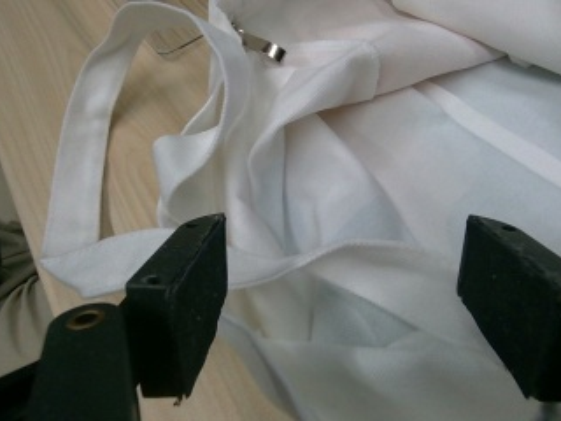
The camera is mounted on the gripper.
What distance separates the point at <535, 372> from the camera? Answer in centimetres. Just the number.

6.5

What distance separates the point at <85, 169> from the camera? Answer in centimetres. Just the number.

22.2

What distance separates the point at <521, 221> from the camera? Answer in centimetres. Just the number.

16.6

